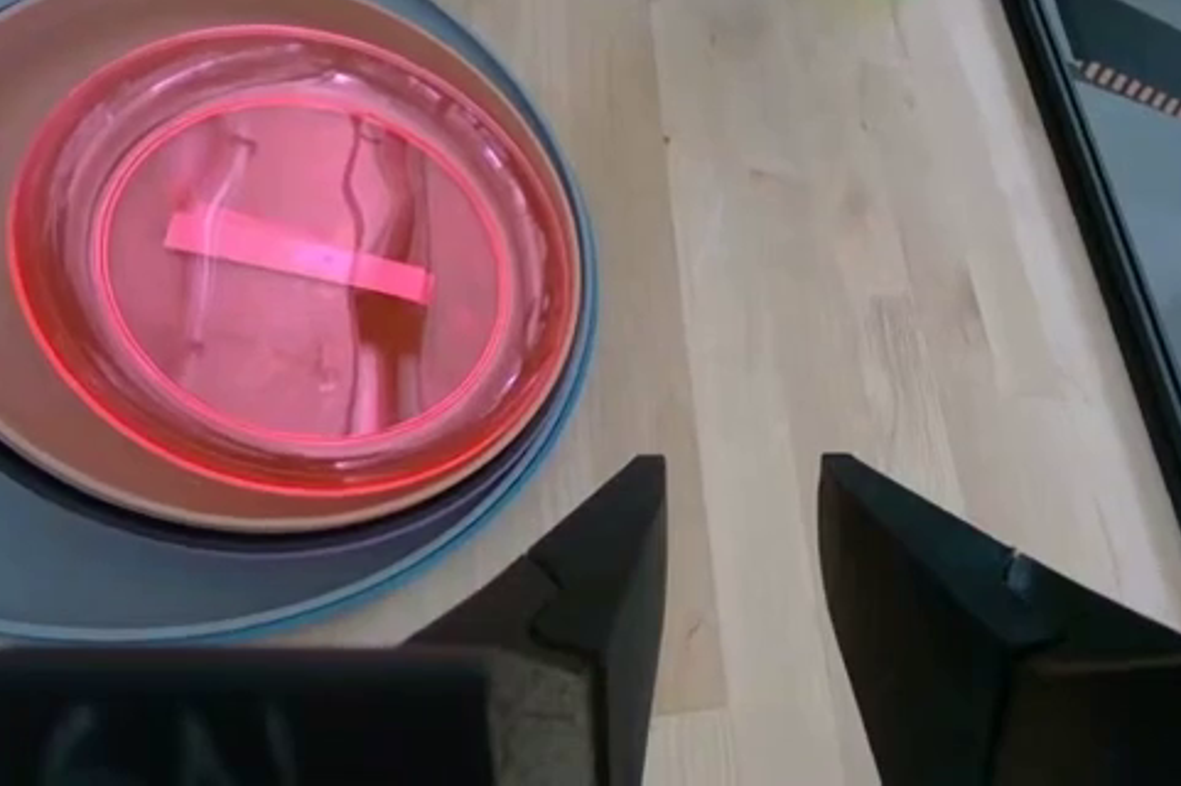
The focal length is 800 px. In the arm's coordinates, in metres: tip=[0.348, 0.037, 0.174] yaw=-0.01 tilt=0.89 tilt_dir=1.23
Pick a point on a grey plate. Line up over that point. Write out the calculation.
Grey plate: at (1, 563)
Where the gripper would land: (480, 639)
Gap right in the picture ≈ -0.132 m
Gap up in the picture ≈ 0.011 m
Picture right, in the arm's axes = (cos(yaw), sin(yaw)) = (cos(-0.01), sin(-0.01)) = (1.000, -0.010)
Picture up, in the arm's axes = (-sin(yaw), cos(yaw)) = (0.010, 1.000)
Move = gap right × picture right + gap up × picture up = -0.132 × (1.000, -0.010) + 0.011 × (0.010, 1.000) = (-0.132, 0.012) m
Target = tip + move = (0.348, 0.037) + (-0.132, 0.012) = (0.216, 0.049) m
Length of the move = √((-0.132)² + 0.012²) = 0.133 m
Lined up before the move (within 0.02 m)? 0.133 ≥ 0.02, so no
